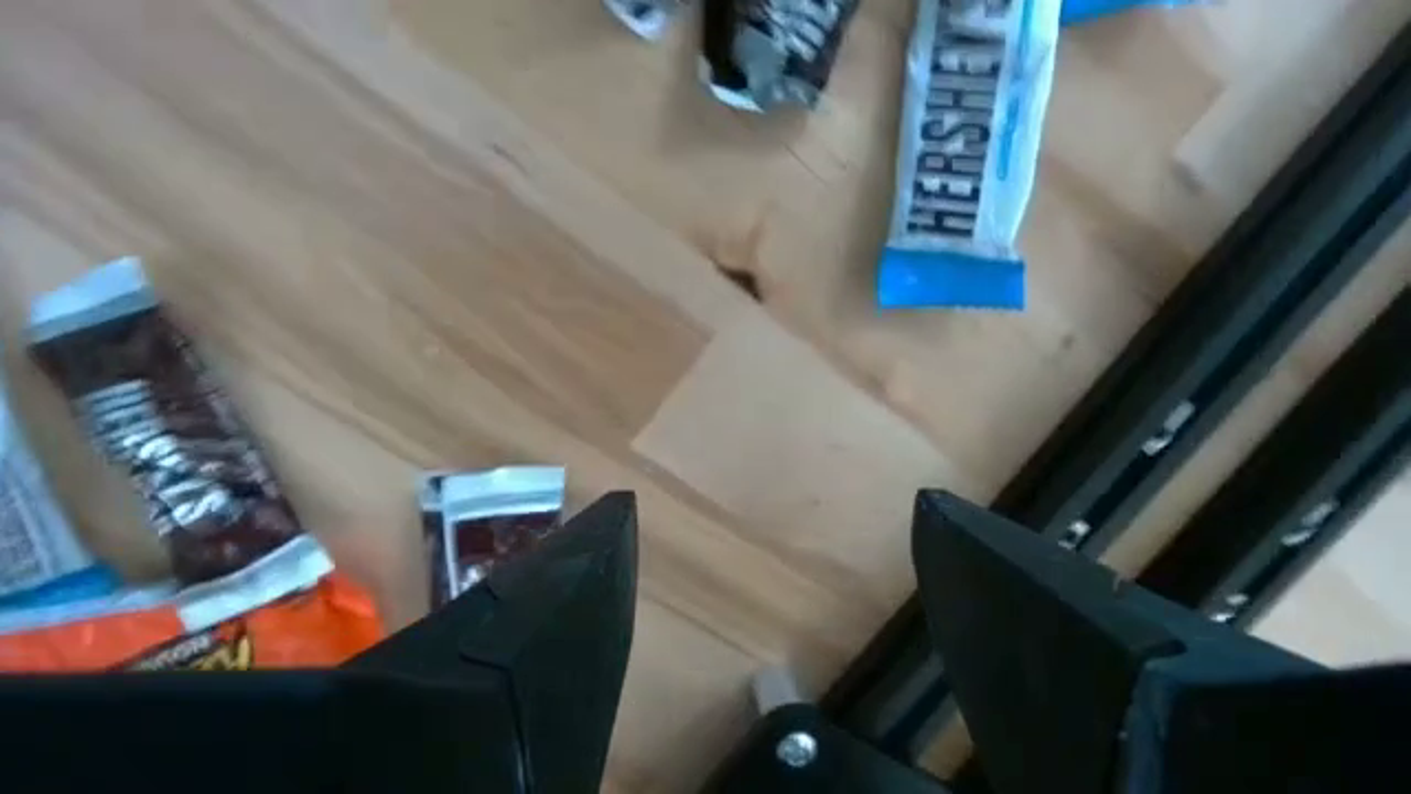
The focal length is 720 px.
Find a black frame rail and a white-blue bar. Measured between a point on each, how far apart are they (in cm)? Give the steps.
Black frame rail: at (1235, 398), depth ≈ 17.2 cm
White-blue bar: at (960, 162), depth ≈ 15.4 cm
Difference in the image plane ≈ 8.9 cm
Depth difference = 17.2 − 15.4 = 1.8 cm
Straight-line distance = √(difference in the image plane² + depth difference²) = √(8.9² + 1.8²) = 9.1 cm
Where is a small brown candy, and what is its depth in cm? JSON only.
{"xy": [492, 530], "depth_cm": 16.3}
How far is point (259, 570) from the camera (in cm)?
15.2
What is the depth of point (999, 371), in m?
0.18
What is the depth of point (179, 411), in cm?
14.2
